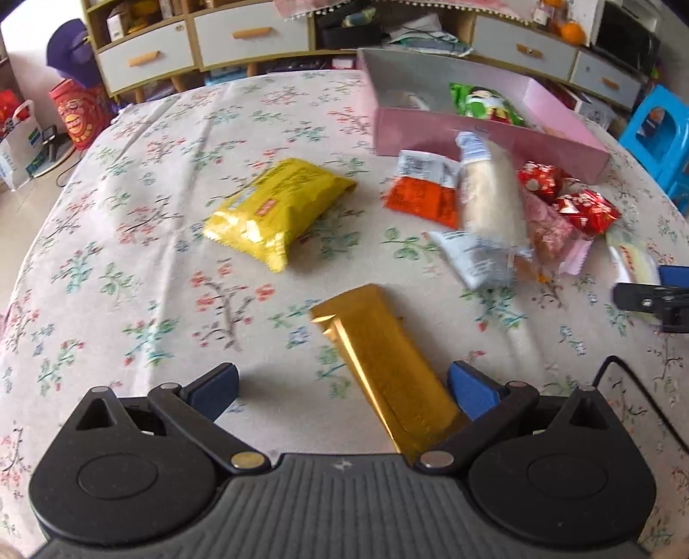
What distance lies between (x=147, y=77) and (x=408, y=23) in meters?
0.92

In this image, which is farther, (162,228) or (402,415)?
(162,228)

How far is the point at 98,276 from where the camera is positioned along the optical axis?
0.599 ft

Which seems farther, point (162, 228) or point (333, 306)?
point (162, 228)

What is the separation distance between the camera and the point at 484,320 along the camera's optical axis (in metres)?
0.16

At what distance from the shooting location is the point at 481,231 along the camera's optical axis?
0.534ft

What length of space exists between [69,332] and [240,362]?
135mm

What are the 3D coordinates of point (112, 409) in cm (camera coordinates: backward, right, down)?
(-6.9, -6.5, 3.3)

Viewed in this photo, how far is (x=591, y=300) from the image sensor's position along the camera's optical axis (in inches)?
6.83

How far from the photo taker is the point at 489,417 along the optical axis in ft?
0.25

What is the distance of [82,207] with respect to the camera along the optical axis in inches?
8.96

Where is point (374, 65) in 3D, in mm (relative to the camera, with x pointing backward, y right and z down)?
(-326, 41, -283)

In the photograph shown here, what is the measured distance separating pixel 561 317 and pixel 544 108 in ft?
1.06

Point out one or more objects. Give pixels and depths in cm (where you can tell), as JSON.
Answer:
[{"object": "black cable", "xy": [645, 392]}, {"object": "long gold foil bar", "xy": [383, 369], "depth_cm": 14.0}]

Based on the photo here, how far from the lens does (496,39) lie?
74.7cm

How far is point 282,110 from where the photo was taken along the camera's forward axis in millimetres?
295

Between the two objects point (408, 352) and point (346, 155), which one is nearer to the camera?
point (408, 352)

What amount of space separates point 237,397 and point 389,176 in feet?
0.60
